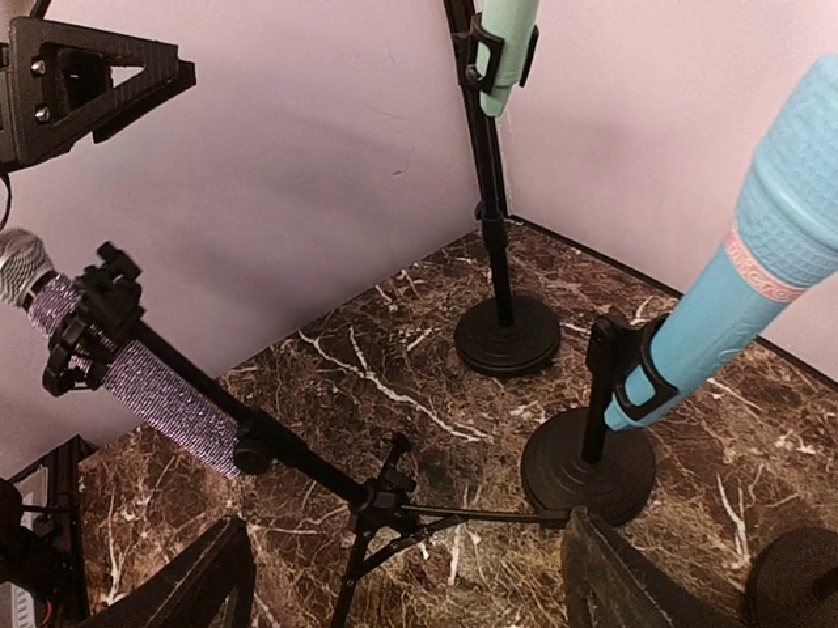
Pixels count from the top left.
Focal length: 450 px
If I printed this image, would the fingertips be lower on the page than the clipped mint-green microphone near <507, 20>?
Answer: yes
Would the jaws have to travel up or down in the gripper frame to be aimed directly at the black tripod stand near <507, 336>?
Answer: down
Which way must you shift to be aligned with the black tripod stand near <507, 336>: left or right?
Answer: right
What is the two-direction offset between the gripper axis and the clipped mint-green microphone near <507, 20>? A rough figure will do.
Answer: right by 6 centimetres, up by 15 centimetres
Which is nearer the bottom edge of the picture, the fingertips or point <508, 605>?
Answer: point <508, 605>
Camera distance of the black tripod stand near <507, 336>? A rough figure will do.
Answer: about 44 centimetres
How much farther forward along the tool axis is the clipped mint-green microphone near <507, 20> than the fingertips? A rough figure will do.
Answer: about 20 centimetres
